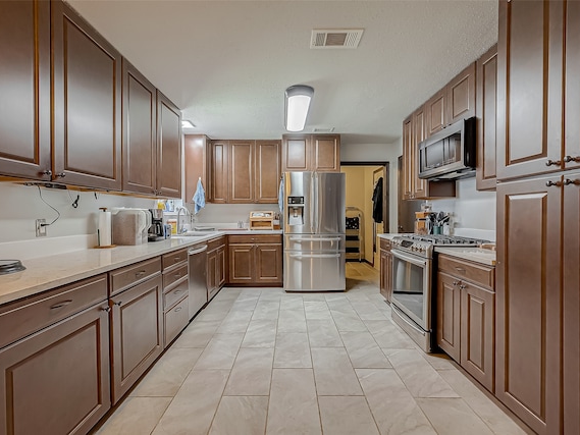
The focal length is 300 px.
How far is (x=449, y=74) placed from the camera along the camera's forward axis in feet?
8.70

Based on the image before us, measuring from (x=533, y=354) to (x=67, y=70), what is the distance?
291 centimetres

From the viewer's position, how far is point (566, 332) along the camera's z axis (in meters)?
1.29

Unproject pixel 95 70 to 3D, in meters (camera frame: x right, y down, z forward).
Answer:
(-1.30, -0.98, 1.97)

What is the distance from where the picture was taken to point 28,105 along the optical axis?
4.76ft

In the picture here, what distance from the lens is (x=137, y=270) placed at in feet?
6.33

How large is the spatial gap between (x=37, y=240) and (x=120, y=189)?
24.0 inches

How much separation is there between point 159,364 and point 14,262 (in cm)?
126

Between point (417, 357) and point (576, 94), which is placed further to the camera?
point (417, 357)

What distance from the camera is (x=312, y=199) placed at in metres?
4.30

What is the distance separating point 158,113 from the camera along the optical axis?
9.55ft

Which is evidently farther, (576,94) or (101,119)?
(101,119)

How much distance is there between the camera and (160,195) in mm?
3003

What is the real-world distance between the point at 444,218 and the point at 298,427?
2.80m

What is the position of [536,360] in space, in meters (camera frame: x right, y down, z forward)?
(1.18, 0.69, 1.45)

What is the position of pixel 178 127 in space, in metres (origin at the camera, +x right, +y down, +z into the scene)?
(-1.30, -1.05, 3.46)

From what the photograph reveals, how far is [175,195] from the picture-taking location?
3.38 meters

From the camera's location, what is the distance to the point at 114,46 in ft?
7.12

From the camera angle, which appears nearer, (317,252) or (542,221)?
(542,221)

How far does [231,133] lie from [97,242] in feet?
8.73

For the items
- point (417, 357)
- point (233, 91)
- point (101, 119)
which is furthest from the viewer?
point (233, 91)

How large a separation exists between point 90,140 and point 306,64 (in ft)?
5.56

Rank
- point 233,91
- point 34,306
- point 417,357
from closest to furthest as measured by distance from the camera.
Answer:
point 34,306 < point 417,357 < point 233,91
